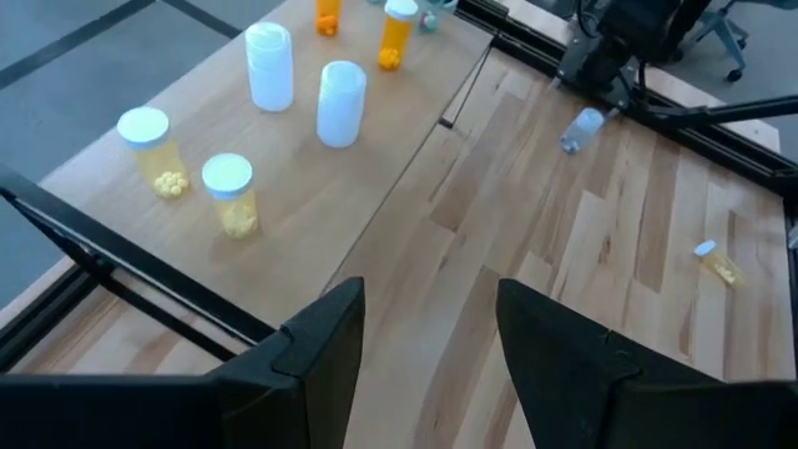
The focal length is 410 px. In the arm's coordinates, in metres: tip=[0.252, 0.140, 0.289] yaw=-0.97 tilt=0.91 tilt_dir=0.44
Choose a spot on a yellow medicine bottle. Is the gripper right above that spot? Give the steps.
Yellow medicine bottle: at (142, 125)
Going straight down, the gripper lands at: (347, 421)
Gap right in the image ≈ -0.143 m
Gap up in the image ≈ 0.129 m
Image right, in the arm's axes = (cos(yaw), sin(yaw)) = (cos(-0.97), sin(-0.97)) = (0.565, -0.825)
Image up, in the arm's axes = (-sin(yaw), cos(yaw)) = (0.825, 0.565)
Move = gap right × image right + gap up × image up = -0.143 × (0.565, -0.825) + 0.129 × (0.825, 0.565) = (0.026, 0.191) m
New position = tip + move = (0.252, 0.140) + (0.026, 0.191) = (0.278, 0.331) m
Distance to move = √(0.026² + 0.191²) = 0.193 m
Lined up (within 0.02 m)? 0.193 ≥ 0.02, so no
